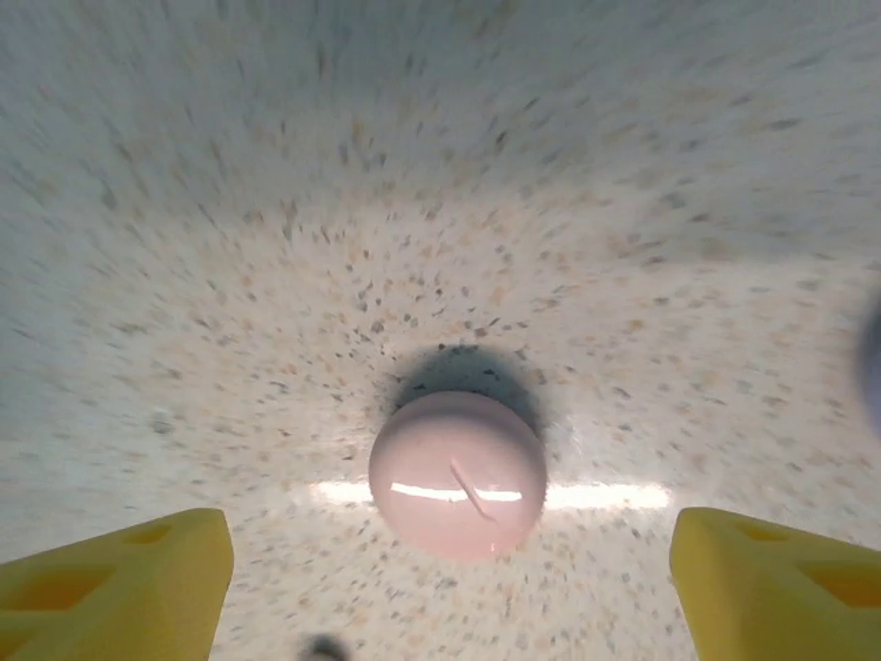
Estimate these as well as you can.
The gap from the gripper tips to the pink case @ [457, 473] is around 4.6 cm.
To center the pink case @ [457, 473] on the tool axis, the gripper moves 0.2 cm to the right and 2.1 cm down.
